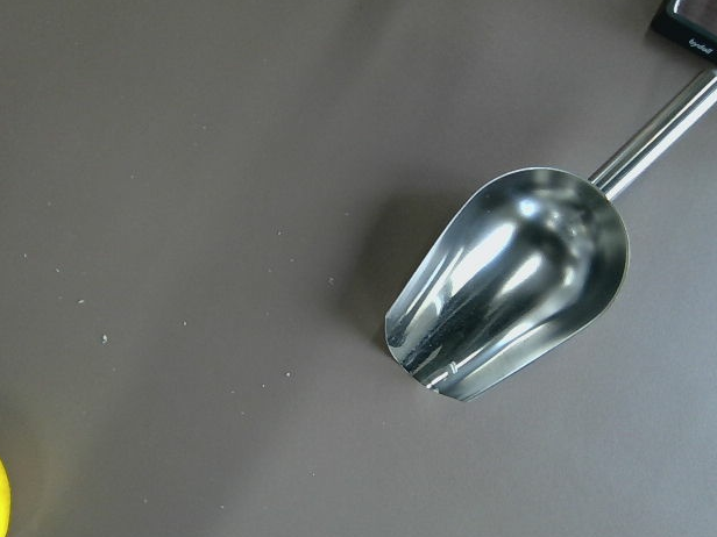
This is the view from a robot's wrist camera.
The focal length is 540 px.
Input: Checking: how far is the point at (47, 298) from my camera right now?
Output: The depth at the point at (47, 298) is 12.8 inches.
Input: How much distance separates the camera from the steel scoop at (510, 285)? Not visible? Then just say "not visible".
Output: The range from the camera to the steel scoop at (510, 285) is 12.6 inches.
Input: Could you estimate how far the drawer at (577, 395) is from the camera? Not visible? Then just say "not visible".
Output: not visible
